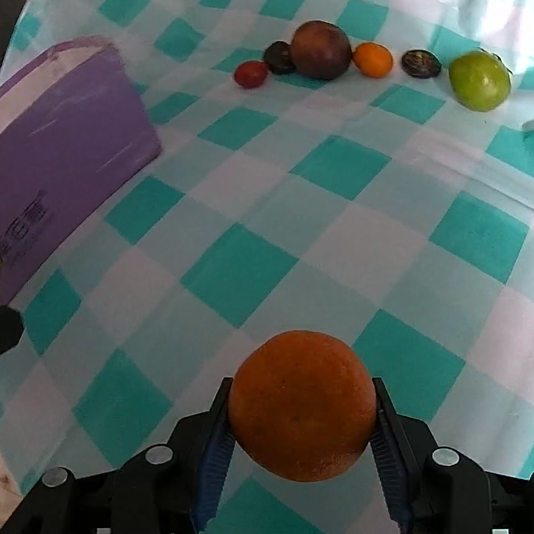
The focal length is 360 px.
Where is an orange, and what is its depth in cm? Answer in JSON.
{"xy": [301, 398], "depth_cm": 9.2}
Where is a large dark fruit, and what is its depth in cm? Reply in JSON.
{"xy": [321, 49], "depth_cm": 27.9}
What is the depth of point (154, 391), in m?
0.194
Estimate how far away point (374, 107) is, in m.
0.284
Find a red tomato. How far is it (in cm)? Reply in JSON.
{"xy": [249, 73], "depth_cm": 31.2}
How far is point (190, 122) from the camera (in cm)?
31.5
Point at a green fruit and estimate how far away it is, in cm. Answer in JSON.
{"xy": [479, 78], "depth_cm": 23.1}
